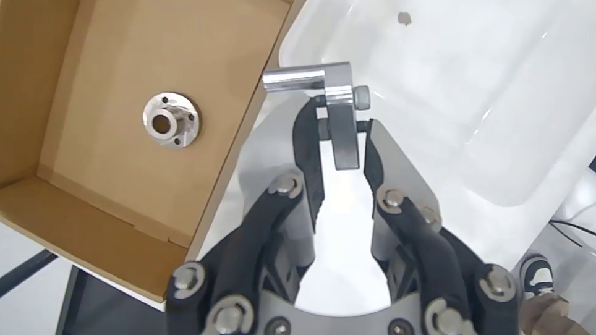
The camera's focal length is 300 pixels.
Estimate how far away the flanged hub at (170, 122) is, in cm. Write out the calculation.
Actual span: about 5.6 cm
Edge pixels: (170, 92), (170, 148)
Span in pixels = 148 - 92 = 56 px
Depth = focal length * actual span / span in pixels = 300 * 5.6 / 56 = 30.0 cm
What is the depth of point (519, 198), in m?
0.234
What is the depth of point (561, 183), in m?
0.300
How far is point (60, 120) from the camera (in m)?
0.295
